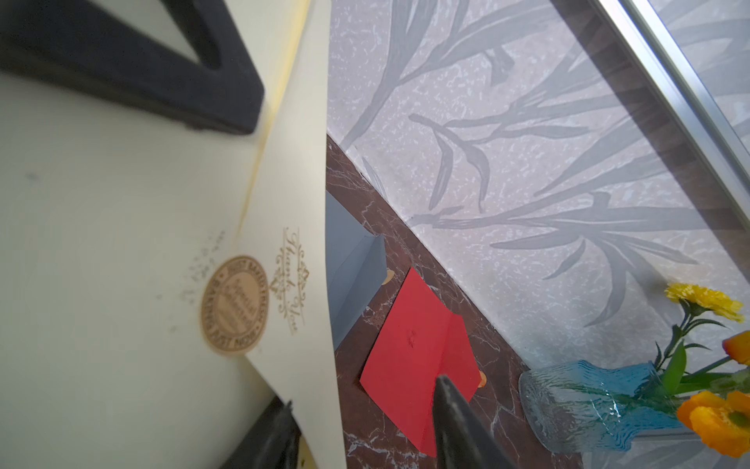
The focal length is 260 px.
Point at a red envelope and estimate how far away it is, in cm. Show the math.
Position in the image: (423, 349)
Opposite edges: (376, 340), (476, 388)
Apparent size = sqrt((476 - 376)^2 + (388 - 340)^2) = 111 px
Actual size ≈ 15.2 cm
Distance from the camera = focal length * actual size / apparent size = 260 * 15.2 / 111 = 35.6 cm
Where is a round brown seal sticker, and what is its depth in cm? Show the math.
Position in the image: (235, 295)
Opposite edges: (201, 305), (268, 305)
Apparent size = 268 - 201 = 67 px
Actual size ≈ 1.8 cm
Distance from the camera = focal length * actual size / apparent size = 260 * 1.8 / 67 = 7.0 cm
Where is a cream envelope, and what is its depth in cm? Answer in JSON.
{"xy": [123, 189], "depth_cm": 5.0}
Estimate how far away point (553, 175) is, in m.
0.43
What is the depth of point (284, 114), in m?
0.09
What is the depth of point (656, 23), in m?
0.29
